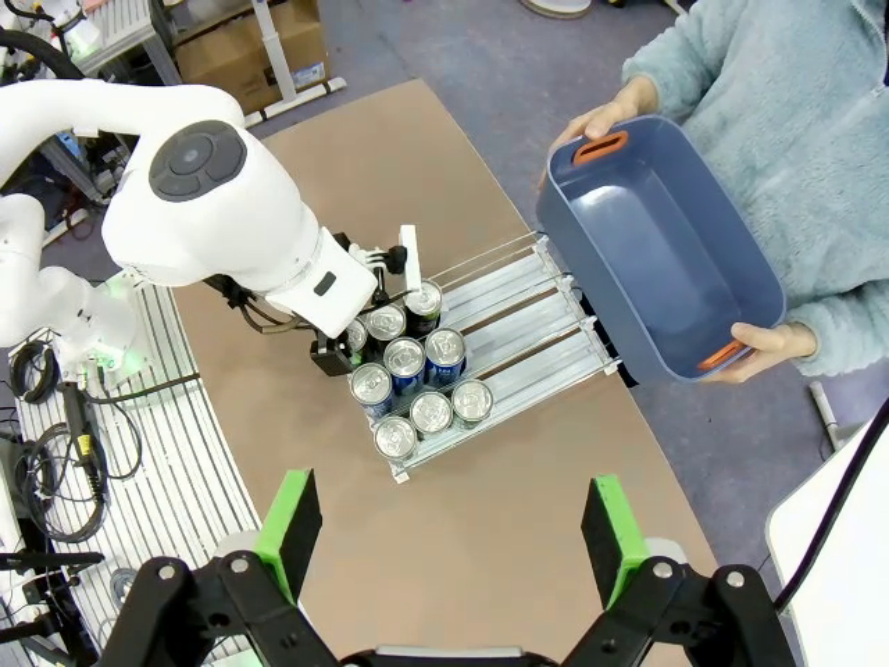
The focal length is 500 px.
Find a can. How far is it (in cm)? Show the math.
Position in the image: (371, 382)
Edge pixels: (357, 401), (391, 379)
Apparent span = √((391 - 357)² + (401 - 379)²) = 40 px
Actual span ≈ 4.9 cm
Depth = focal length × actual span / apparent span = 500 × 4.9 / 40 = 61.2 cm
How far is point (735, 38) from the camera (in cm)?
49.8
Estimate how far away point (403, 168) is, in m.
0.853
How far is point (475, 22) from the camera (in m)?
2.080
